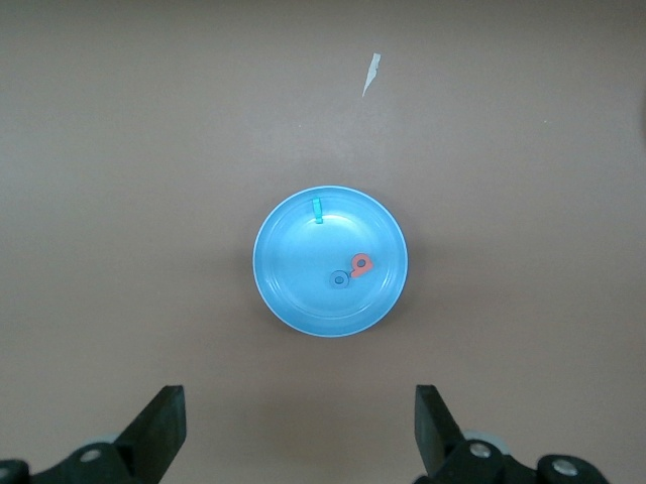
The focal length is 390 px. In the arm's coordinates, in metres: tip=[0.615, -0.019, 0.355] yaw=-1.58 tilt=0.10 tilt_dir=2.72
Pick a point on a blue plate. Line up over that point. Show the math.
Blue plate: pixel (330, 256)
Spot straight below the gripper: (328, 245)
Gap right in the picture ≈ 0.002 m
Gap up in the picture ≈ -0.015 m
Picture right, in the arm's axes = (cos(yaw), sin(yaw)) = (cos(-1.58), sin(-1.58)) = (-0.009, -1.000)
Picture up, in the arm's axes = (-sin(yaw), cos(yaw)) = (1.000, -0.009)
Move = gap right * picture right + gap up * picture up = 0.002 * (-0.009, -1.000) + (-0.015) * (1.000, -0.009) = (-0.015, -0.002) m
Target = tip + move = (0.615, -0.019) + (-0.015, -0.002) = (0.600, -0.021) m
Length of the move = sqrt((-0.015)^2 + (-0.002)^2) = 0.015 m
Already lined up (within 0.02 m)? 0.015 < 0.02, so yes
